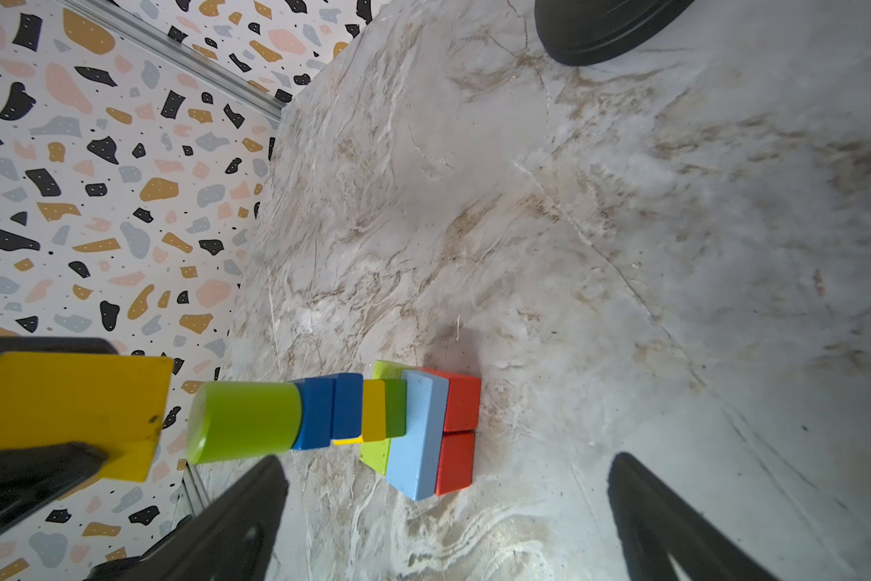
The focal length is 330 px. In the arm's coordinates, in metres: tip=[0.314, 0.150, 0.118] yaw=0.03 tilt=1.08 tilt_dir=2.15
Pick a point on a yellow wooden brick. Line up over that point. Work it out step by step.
Yellow wooden brick: pixel (78, 408)
Spot straight below the gripper: (589, 450)
Gap right in the image ~ -0.078 m
Gap up in the image ~ 0.017 m
Image right, in the arm's axes = (cos(yaw), sin(yaw)) = (cos(0.03), sin(0.03)) = (1.000, 0.030)
Image up, in the arm's axes = (-sin(yaw), cos(yaw)) = (-0.030, 1.000)
Move = gap right * image right + gap up * image up = -0.078 * (1.000, 0.030) + 0.017 * (-0.030, 1.000) = (-0.079, 0.015) m
Target = tip + move = (0.314, 0.150) + (-0.079, 0.015) = (0.235, 0.165) m
Length of the move = sqrt((-0.079)**2 + 0.015**2) = 0.080 m
Lined up before the move (within 0.02 m)? 0.080 >= 0.02, so no
